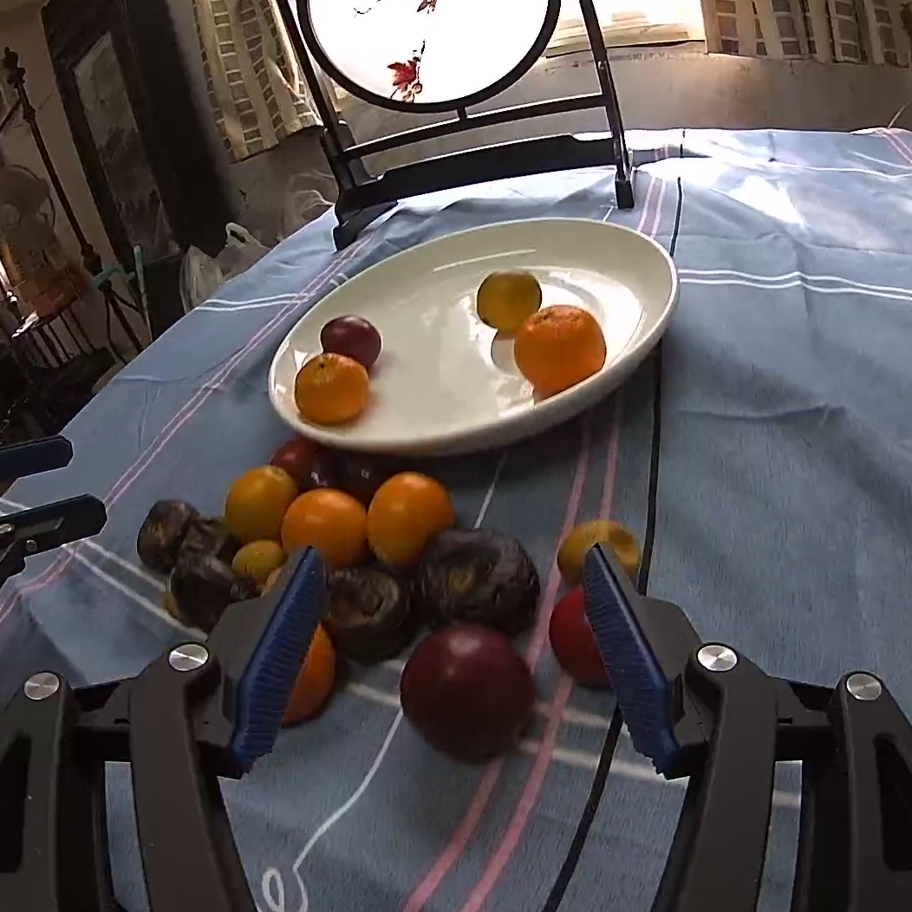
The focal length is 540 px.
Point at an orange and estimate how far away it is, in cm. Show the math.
Position in the image: (561, 346)
Edge pixels: (519, 368), (598, 324)
Span in pixels = √((598 − 519)² + (368 − 324)²) = 90 px
Real span ≈ 4.4 cm
Depth = focal length × real span ÷ span in pixels = 540 × 4.4 ÷ 90 = 26.4 cm
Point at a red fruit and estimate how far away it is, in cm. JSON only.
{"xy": [570, 631], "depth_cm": 14.9}
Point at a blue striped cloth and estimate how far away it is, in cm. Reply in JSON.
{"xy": [902, 443], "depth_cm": 17.1}
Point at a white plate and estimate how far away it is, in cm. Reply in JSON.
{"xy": [450, 388], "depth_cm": 30.2}
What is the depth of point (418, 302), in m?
0.404
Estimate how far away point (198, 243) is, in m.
1.544
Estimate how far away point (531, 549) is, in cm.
20.6
